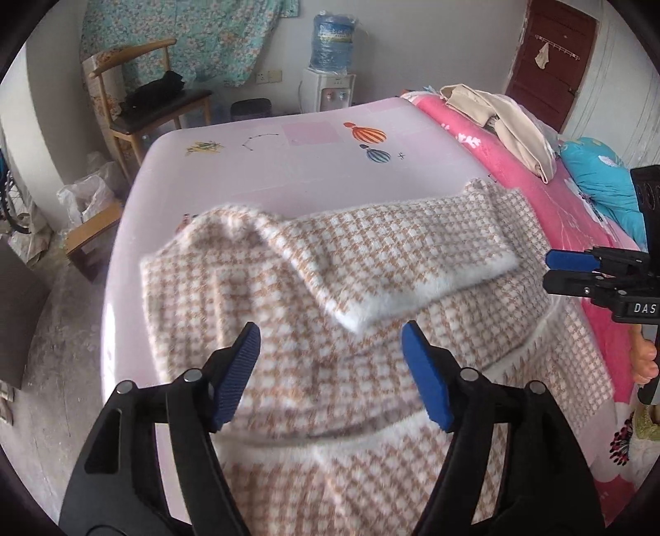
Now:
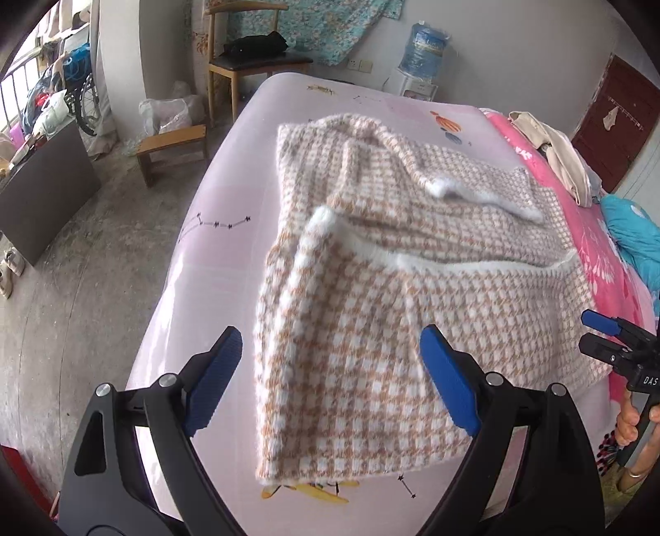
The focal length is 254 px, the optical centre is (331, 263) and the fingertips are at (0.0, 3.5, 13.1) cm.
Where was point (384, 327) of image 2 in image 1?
[318, 520]
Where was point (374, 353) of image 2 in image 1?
out of view
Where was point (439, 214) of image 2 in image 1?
[362, 359]
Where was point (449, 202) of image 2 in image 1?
[376, 326]
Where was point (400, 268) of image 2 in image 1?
[319, 462]
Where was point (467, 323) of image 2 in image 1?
[416, 490]
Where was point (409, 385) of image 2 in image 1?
out of view
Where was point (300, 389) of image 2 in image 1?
out of view
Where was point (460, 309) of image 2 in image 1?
[405, 479]
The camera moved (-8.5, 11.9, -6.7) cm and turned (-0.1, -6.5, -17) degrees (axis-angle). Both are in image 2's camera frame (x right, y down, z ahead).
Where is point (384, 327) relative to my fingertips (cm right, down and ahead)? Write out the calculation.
In image 1: (318, 520)
Lens distortion: too large to triangulate
Estimated depth ≈ 16.8 cm
Right of the camera ≈ 3.6 cm
Down from the camera ≈ 4.4 cm
Offset = (right, down, depth) - fingertips = (3.6, 4.4, 16.8) - (0.0, 3.5, 13.1) = (3.6, 0.9, 3.7) cm
Is that point where the fingertips would close? no
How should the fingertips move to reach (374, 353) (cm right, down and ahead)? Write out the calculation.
In image 1: out of view, so can't triangulate
Estimated depth ≈ 15.7 cm
Right of the camera ≈ 2.8 cm
Down from the camera ≈ 5.9 cm
Offset = (right, down, depth) - fingertips = (2.8, 5.9, 15.7) - (0.0, 3.5, 13.1) = (2.8, 2.4, 2.6) cm
Is that point where the fingertips would close? no
